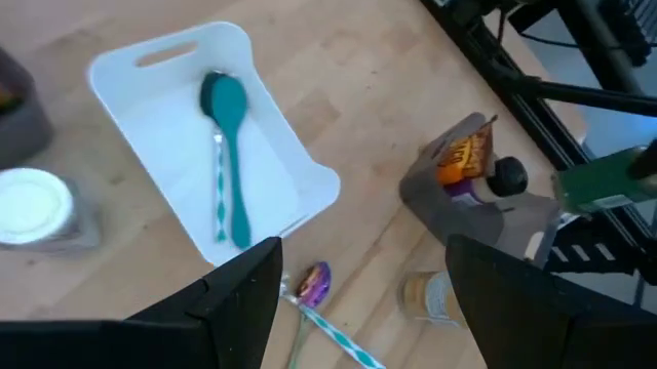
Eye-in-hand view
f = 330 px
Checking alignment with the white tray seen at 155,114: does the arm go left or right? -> left
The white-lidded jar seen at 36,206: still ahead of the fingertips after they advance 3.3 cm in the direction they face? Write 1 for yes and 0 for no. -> 1
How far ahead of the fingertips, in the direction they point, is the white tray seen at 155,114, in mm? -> approx. 238 mm
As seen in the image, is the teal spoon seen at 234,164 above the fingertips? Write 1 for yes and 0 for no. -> 1
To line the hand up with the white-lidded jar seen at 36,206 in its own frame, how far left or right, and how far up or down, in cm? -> 18.2 cm to the left, then 2.0 cm down
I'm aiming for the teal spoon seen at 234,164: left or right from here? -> left
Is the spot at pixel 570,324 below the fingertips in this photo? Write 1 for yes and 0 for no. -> 1
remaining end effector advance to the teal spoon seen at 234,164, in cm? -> approx. 23.7 cm
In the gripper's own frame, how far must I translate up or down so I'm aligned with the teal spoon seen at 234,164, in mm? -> 40 mm down
